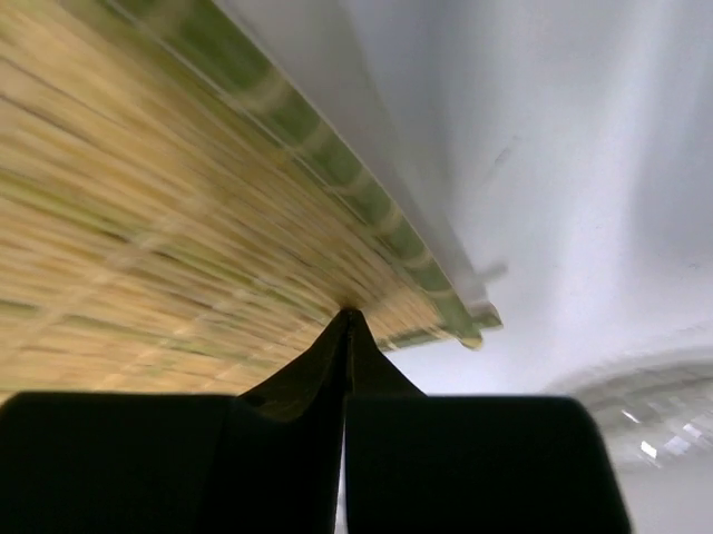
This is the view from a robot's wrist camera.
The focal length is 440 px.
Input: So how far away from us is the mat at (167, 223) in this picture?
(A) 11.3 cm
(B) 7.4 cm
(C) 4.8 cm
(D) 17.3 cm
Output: (A)
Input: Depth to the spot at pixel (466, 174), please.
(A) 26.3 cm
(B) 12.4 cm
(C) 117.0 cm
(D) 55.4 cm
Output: (B)
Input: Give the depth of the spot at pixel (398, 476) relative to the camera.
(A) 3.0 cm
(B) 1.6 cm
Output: (A)
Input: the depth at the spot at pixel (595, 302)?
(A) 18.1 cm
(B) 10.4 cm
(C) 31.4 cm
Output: (A)
